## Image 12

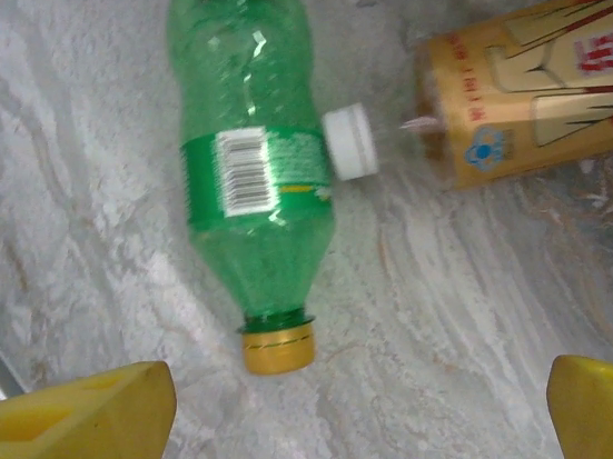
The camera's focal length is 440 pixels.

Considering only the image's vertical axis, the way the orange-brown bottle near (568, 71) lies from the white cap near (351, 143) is up.
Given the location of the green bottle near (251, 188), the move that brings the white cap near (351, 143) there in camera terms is 36 mm to the left, 19 mm down and 16 mm back.
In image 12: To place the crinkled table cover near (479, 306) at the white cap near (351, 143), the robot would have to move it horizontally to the left in the image.
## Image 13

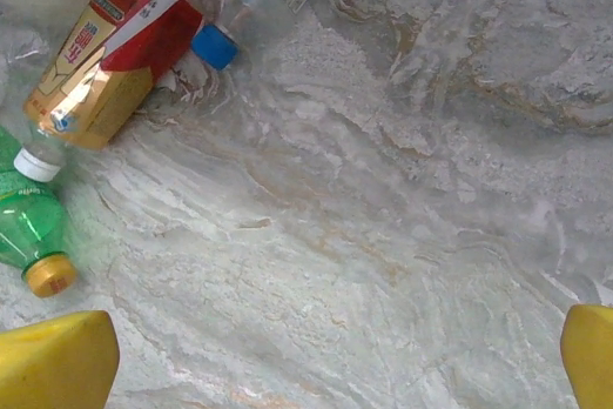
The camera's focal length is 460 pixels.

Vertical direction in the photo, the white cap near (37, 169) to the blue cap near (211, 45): up.
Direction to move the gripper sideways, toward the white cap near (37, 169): left.
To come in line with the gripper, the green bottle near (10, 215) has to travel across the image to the right.
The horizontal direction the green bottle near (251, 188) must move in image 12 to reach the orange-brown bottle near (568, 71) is right.
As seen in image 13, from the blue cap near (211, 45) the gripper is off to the right.
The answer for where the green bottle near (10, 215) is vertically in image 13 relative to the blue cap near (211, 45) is down.
